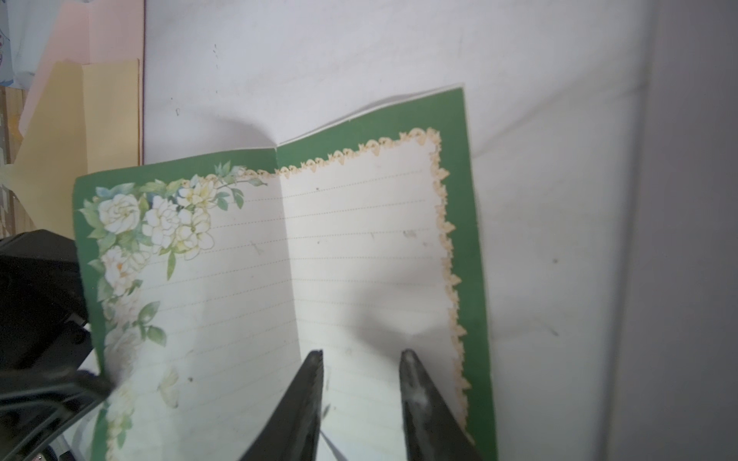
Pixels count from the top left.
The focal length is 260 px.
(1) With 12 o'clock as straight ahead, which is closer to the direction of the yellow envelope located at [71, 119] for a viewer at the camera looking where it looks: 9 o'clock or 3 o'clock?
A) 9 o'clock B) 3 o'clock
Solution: A
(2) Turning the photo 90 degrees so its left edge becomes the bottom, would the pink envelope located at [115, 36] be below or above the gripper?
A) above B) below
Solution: B
